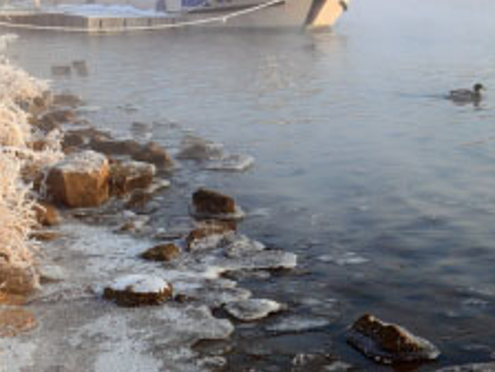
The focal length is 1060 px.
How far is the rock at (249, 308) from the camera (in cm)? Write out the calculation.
Edges: (224, 313), (283, 306)
Actual size ≈ 39.5 cm
Size in the image = sqrt((283 - 224)^2 + (313 - 306)^2) = 59 px
Depth = focal length * actual size / size in the image = 1060 * 39.5 / 59 = 709.7 cm
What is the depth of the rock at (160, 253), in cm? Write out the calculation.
Edges: (140, 255), (180, 251)
Actual size ≈ 31.5 cm
Size in the image = sqrt((180 - 140)^2 + (255 - 251)^2) = 40 px
Depth = focal length * actual size / size in the image = 1060 * 31.5 / 40 = 834.8 cm
